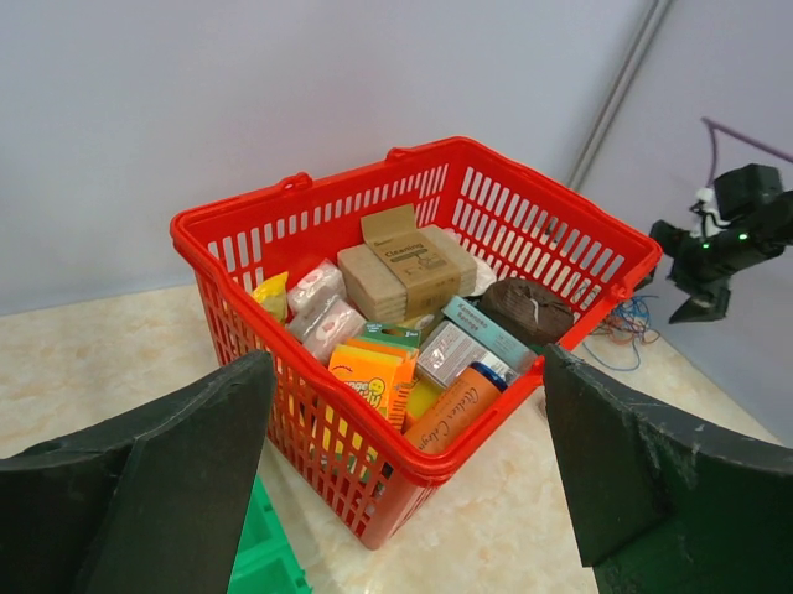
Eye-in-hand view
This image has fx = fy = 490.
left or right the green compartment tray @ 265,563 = left
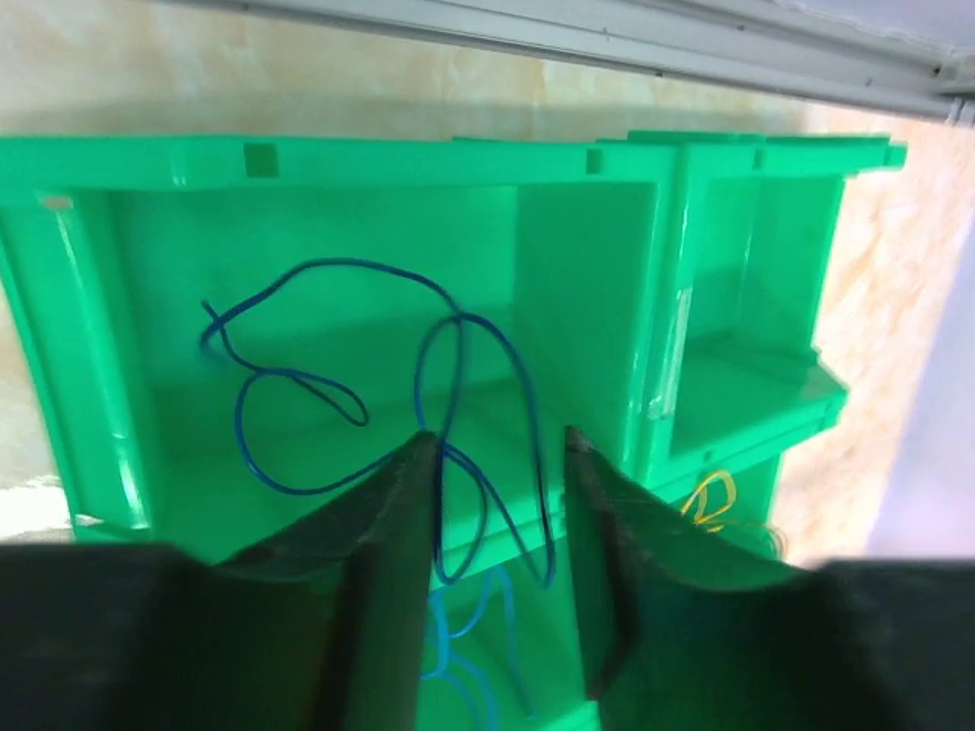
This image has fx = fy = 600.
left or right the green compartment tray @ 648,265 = right
